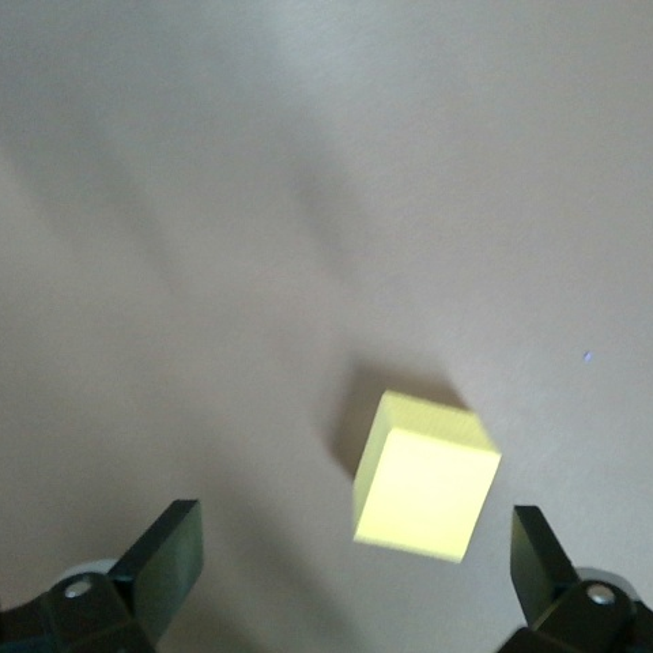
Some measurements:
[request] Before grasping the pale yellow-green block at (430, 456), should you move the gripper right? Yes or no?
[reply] yes
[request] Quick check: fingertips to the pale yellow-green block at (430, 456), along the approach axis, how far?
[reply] About 4.0 inches.
